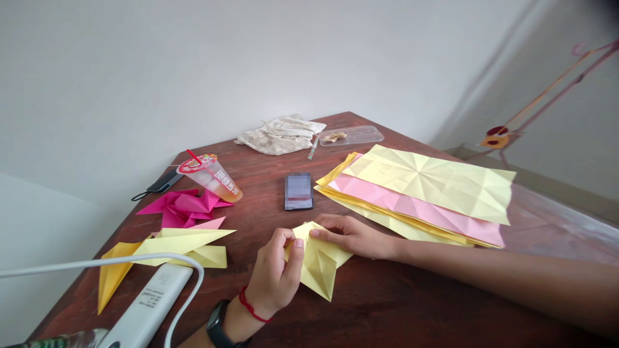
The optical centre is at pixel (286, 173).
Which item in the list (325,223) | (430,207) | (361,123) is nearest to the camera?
(325,223)

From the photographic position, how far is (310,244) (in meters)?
0.252

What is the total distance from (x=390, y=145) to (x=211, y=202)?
1.936 ft

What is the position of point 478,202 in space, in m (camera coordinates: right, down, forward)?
(0.362, 0.073, 0.284)

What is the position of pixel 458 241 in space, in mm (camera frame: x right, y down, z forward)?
(280, 147, 245)

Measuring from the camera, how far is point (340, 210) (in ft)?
1.119

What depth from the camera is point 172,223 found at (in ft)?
1.267

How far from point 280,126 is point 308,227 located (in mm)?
594

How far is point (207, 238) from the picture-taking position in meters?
0.317

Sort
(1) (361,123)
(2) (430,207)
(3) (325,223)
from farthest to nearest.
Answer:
(1) (361,123), (2) (430,207), (3) (325,223)

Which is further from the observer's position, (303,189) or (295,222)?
(303,189)

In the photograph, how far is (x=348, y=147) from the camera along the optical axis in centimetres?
52.8

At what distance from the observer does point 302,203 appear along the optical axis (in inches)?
14.10

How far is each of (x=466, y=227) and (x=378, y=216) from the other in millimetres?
129

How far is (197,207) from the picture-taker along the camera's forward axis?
0.374m

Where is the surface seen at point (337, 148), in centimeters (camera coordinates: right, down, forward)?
(18.3, -11.6, 53.7)

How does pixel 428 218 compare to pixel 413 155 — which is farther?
pixel 413 155

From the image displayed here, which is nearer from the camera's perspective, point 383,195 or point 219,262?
point 219,262

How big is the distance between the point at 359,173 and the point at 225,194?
0.365 m

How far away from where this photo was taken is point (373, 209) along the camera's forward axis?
319 mm

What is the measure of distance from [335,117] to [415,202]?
2.096 feet

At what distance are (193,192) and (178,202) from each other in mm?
52

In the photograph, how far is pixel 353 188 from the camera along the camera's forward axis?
360 mm
